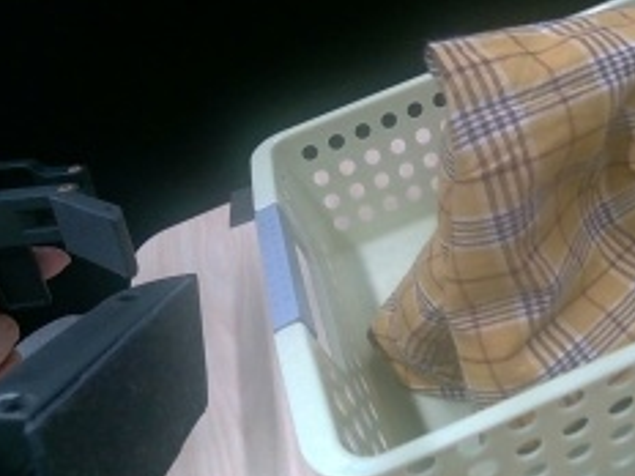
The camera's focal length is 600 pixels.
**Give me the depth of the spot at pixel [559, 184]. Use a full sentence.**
The spot at pixel [559, 184] is at a depth of 176 millimetres.

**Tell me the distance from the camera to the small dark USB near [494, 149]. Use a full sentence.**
The camera can't see the small dark USB from here.

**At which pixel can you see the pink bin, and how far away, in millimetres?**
I don't see a pink bin.

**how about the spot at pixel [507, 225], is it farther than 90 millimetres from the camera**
Yep

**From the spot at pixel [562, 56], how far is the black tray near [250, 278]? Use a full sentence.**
I can't find the black tray in this picture.

